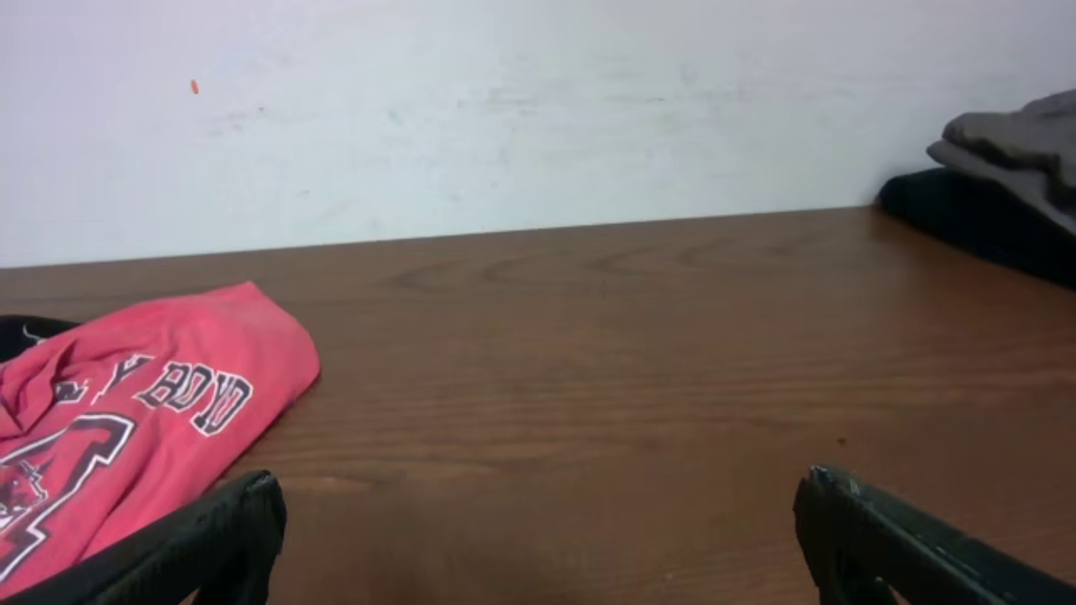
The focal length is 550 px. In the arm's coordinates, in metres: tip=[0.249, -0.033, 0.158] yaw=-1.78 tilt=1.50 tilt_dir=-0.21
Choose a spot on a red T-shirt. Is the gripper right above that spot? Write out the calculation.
Red T-shirt: pixel (147, 394)
Spot straight below the gripper: below the picture
Offset right in the picture ≈ -0.254 m
Offset up in the picture ≈ 0.211 m
Picture right, in the arm's axes = (cos(yaw), sin(yaw)) = (cos(-1.78), sin(-1.78)) = (-0.208, -0.978)
Picture up, in the arm's axes = (-sin(yaw), cos(yaw)) = (0.978, -0.208)
Move = offset right × picture right + offset up × picture up = -0.254 × (-0.208, -0.978) + 0.211 × (0.978, -0.208) = (0.259, 0.205) m
Target = tip + move = (0.249, -0.033) + (0.259, 0.205) = (0.508, 0.172) m
Distance to move = √(0.259² + 0.205²) = 0.330 m
Lined up (within 0.02 m)? 0.330 ≥ 0.02, so no
